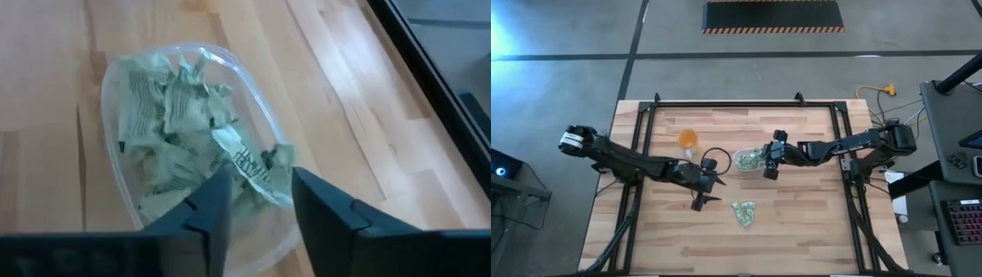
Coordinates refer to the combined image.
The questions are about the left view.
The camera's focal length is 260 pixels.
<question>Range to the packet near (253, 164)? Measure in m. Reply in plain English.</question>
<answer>I'd estimate 0.15 meters.</answer>
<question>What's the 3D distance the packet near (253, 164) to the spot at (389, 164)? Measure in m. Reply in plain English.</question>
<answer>Close to 0.16 meters.</answer>
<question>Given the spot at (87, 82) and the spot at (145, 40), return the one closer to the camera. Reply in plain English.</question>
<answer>That would be the spot at (87, 82).</answer>
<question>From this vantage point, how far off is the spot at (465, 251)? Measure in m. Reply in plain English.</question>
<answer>I'd estimate 0.04 meters.</answer>
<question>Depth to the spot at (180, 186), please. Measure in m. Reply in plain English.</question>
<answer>The depth is 0.14 meters.</answer>
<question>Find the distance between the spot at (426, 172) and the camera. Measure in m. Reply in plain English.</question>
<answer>About 0.25 meters.</answer>
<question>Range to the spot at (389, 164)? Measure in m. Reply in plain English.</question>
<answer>Depth: 0.24 meters.</answer>
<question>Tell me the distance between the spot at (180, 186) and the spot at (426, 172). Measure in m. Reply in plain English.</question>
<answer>approx 0.24 meters</answer>
